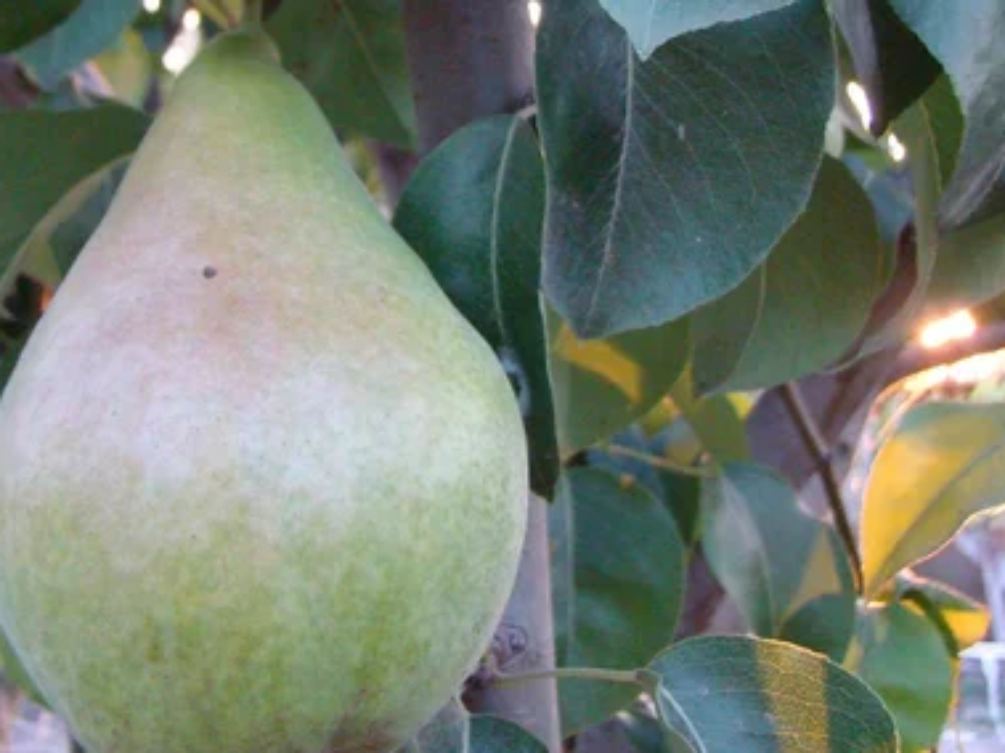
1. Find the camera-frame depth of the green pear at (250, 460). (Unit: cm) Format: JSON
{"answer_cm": 33.5}
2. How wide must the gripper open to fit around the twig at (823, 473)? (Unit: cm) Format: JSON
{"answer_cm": 0.3}
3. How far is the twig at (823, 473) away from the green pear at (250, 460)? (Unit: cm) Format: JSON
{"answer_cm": 33.6}
